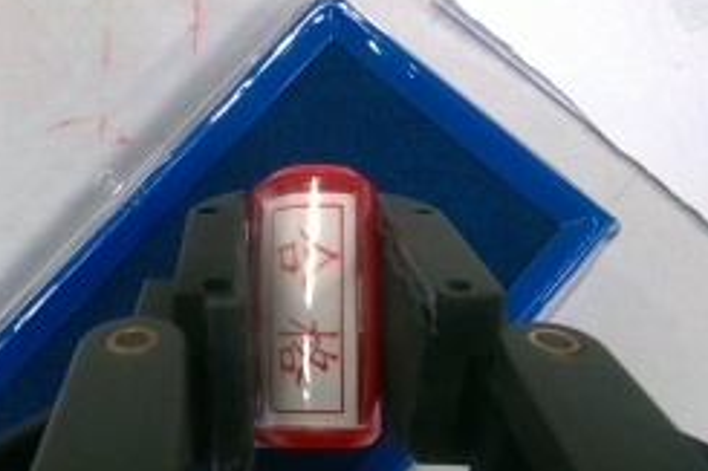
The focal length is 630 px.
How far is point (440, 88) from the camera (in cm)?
14.0
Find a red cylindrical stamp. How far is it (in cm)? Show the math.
Pixel: (310, 209)
Opposite edges: (309, 165), (319, 445)
Apparent size = sqrt((319 - 309)^2 + (445 - 165)^2) = 280 px
Real size: about 4.7 cm
Depth = focal length * real size / apparent size = 630 * 4.7 / 280 = 10.6 cm
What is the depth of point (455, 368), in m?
0.084
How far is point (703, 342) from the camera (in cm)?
14.7
